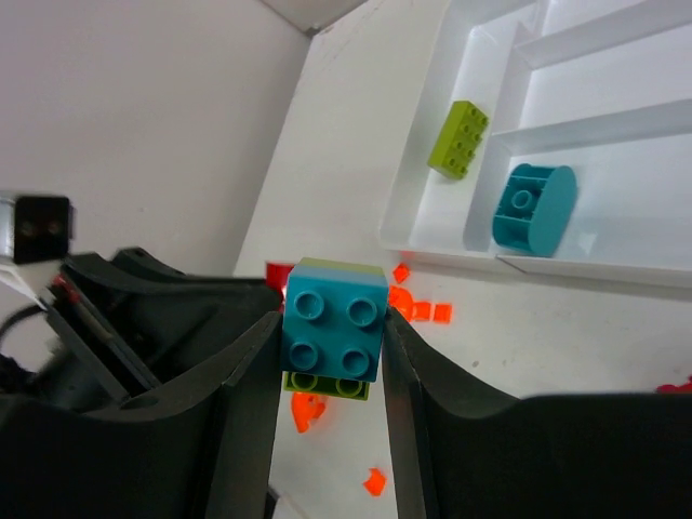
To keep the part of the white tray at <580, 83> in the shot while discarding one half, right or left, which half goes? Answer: left
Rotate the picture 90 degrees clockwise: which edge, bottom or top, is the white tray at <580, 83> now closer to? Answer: bottom
